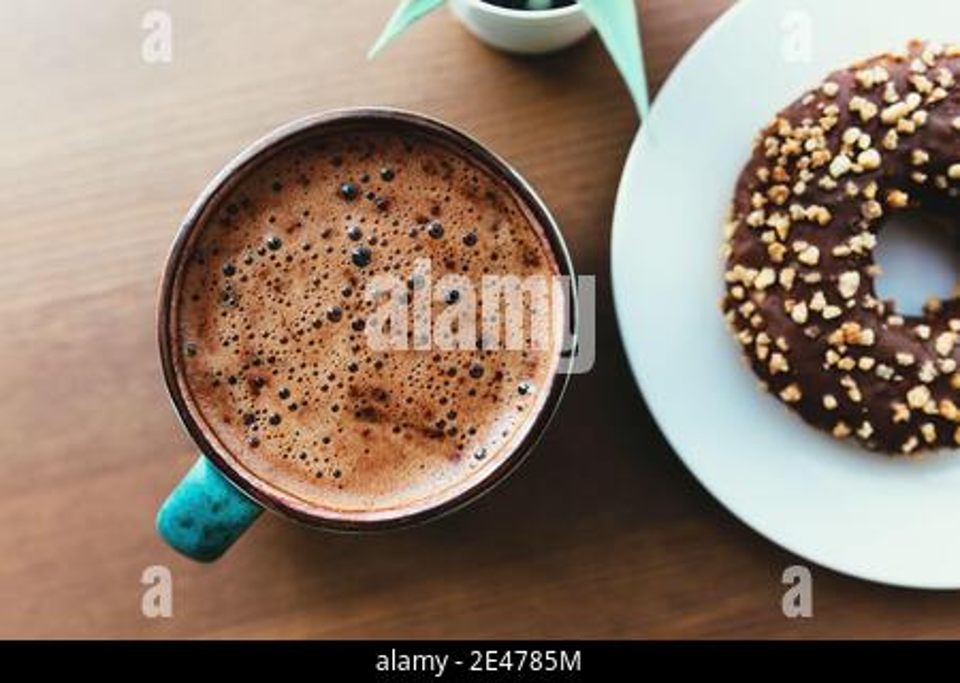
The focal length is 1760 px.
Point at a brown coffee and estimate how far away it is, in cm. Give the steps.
Location: (323, 308)
Endpoints: (348, 509), (365, 129)
Size in pixels = sqrt((365 - 348)**2 + (509 - 129)**2) = 380 px
Physical size ~ 8.7 cm
Depth = focal length * physical size / size in pixels = 1760 * 8.7 / 380 = 40.3 cm
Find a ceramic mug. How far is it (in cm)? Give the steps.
Location: (216, 468)
Endpoints: (203, 558), (455, 131)
Size in pixels = sqrt((455 - 203)**2 + (558 - 131)**2) = 496 px
Physical size ~ 11.5 cm
Depth = focal length * physical size / size in pixels = 1760 * 11.5 / 496 = 40.8 cm
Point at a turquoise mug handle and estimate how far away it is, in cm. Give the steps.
Location: (205, 513)
Endpoints: (169, 545), (235, 487)
Size in pixels = sqrt((235 - 169)**2 + (545 - 487)**2) = 88 px
Physical size ~ 2.0 cm
Depth = focal length * physical size / size in pixels = 1760 * 2.0 / 88 = 40.0 cm
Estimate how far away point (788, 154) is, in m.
0.419
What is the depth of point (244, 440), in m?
0.408
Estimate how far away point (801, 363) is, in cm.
42.1
